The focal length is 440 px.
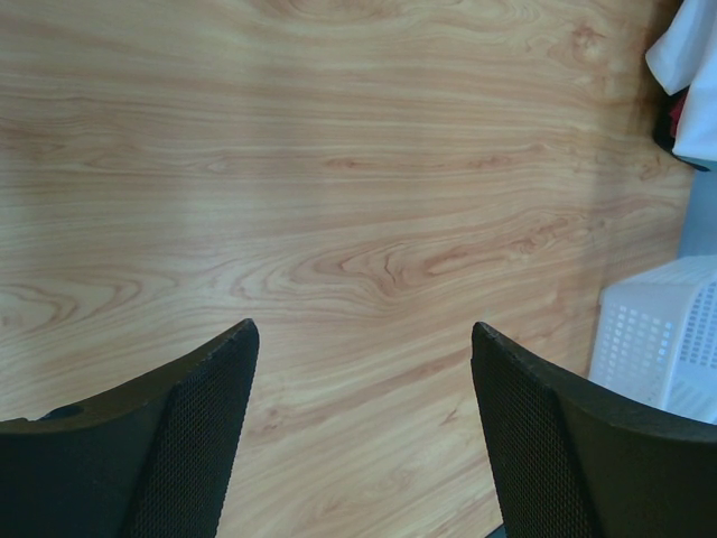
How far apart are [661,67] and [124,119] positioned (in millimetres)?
535

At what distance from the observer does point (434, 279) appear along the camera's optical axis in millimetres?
359

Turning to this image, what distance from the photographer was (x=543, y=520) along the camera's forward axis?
0.087m

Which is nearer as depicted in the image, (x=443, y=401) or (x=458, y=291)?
(x=458, y=291)

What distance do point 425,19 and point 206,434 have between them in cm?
29.2

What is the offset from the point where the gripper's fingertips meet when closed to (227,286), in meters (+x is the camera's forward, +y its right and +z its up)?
(0.105, -0.079, 0.012)

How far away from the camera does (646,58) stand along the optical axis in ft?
1.558

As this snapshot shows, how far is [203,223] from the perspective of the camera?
0.237 meters

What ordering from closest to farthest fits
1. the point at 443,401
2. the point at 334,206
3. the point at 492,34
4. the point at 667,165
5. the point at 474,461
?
the point at 334,206, the point at 492,34, the point at 443,401, the point at 474,461, the point at 667,165

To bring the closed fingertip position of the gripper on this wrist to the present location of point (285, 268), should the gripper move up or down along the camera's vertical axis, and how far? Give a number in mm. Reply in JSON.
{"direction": "up", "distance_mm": 23}

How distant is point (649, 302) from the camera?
0.485 m

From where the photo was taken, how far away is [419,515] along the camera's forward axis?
0.430 metres

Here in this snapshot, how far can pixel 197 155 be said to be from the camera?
8.95 inches

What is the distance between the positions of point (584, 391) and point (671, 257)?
0.725 m

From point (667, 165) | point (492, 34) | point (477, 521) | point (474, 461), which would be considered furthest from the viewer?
point (667, 165)

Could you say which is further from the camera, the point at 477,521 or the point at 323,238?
the point at 477,521

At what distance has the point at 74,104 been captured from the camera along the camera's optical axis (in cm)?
19.1

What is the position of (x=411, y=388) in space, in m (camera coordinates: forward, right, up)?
(0.375, 0.039, -0.100)

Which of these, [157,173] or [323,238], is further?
[323,238]

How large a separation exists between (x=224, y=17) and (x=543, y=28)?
0.907 feet

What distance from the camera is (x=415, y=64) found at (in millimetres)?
296

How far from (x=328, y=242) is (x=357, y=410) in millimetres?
140

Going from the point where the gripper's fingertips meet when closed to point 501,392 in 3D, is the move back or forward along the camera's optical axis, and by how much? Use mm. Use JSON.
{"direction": "back", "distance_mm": 34}

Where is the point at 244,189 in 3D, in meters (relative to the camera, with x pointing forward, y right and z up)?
(0.247, -0.069, 0.046)

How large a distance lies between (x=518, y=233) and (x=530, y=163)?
2.58 inches

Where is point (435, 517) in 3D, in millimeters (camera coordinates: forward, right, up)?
(447, 71, -253)

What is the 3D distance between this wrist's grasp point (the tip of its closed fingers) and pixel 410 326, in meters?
0.211
